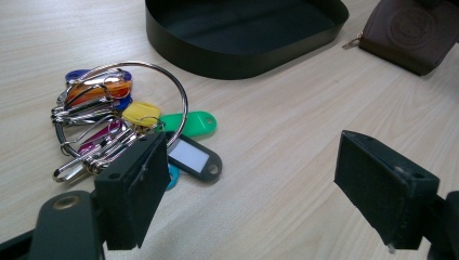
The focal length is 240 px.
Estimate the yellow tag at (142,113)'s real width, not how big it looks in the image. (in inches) 0.9in
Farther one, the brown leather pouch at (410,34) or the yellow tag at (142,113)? the brown leather pouch
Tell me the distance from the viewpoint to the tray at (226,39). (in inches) 10.6in
